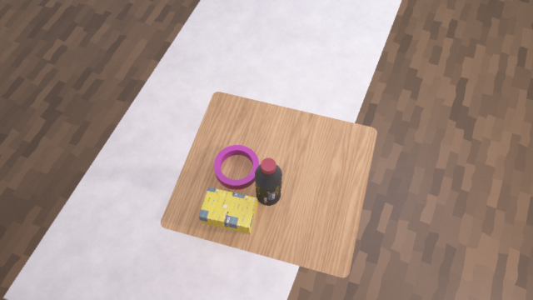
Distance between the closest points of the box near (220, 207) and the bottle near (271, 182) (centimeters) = 0.8
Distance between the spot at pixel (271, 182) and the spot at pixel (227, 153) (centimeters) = 18.0
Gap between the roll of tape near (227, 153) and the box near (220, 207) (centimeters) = 2.3
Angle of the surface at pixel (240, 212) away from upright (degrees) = 90
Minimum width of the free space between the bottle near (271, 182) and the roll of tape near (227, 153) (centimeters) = 1.6
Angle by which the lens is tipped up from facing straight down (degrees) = 29
